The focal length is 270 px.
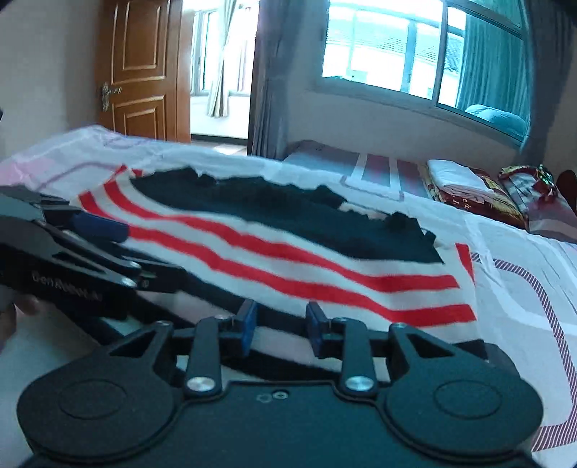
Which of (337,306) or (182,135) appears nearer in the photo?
(337,306)

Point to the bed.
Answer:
(523,274)

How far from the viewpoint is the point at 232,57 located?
2.995 meters

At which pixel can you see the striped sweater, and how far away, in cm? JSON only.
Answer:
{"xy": [289, 259], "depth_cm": 20.9}

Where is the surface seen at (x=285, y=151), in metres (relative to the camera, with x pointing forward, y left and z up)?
(1.780, -0.013, 0.651)

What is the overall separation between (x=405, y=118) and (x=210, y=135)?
8.441 feet

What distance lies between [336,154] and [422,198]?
127.0 centimetres

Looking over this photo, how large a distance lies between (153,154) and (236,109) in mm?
3405

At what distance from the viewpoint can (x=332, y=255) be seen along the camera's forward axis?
0.740 feet

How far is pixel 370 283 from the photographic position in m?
0.209

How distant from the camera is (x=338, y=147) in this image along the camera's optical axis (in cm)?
173.0

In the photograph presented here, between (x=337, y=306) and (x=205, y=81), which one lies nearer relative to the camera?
(x=337, y=306)

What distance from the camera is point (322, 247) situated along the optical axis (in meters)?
0.232

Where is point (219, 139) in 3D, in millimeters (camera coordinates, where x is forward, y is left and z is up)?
(3311, 856, 1412)

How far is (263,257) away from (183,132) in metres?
2.374

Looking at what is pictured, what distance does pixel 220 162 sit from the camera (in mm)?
431

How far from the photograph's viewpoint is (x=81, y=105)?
48.63 inches

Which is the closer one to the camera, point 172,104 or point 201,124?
point 172,104

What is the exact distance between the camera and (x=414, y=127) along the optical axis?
1.516 m
